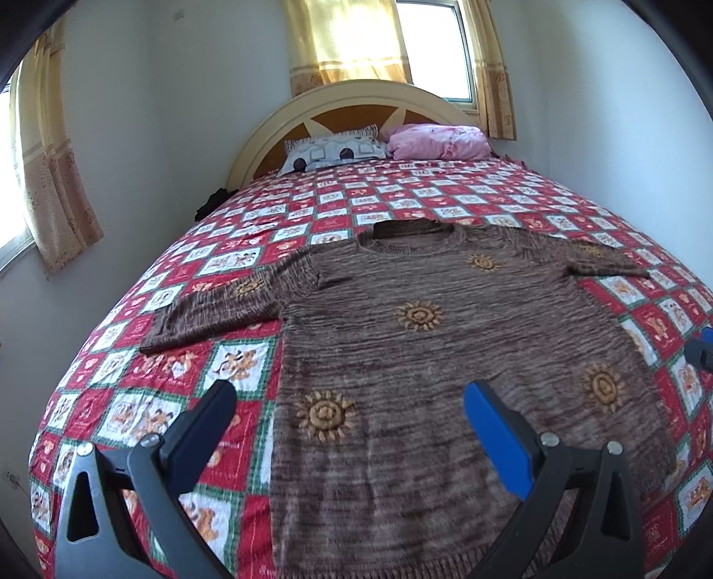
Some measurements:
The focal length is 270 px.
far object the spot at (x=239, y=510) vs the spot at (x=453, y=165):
The spot at (x=453, y=165)
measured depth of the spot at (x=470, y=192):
70.3 centimeters
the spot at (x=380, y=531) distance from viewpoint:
13.5 centimeters
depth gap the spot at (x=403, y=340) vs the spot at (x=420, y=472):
11.8 centimeters
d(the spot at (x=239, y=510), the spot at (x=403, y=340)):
23.0 centimeters
